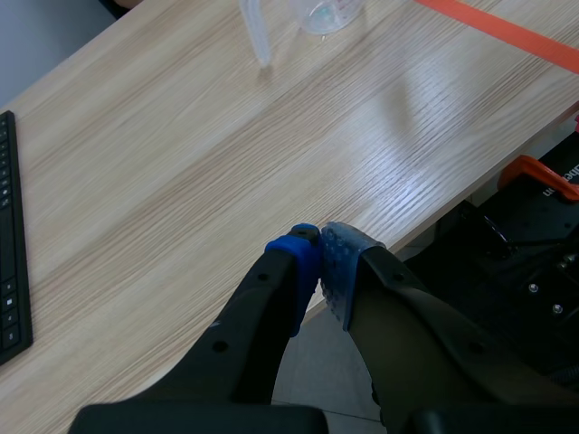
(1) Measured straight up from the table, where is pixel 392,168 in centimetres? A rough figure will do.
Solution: 0 cm
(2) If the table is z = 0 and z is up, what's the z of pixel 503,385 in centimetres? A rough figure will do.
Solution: 18 cm
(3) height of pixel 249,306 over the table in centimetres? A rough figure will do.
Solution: 18 cm
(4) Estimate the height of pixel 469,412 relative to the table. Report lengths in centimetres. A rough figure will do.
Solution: 20 cm
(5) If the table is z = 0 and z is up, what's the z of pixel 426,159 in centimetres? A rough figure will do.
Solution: 0 cm
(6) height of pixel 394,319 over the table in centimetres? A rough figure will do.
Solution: 16 cm
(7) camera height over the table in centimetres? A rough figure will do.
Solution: 25 cm
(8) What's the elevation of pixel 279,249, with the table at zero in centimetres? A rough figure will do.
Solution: 16 cm
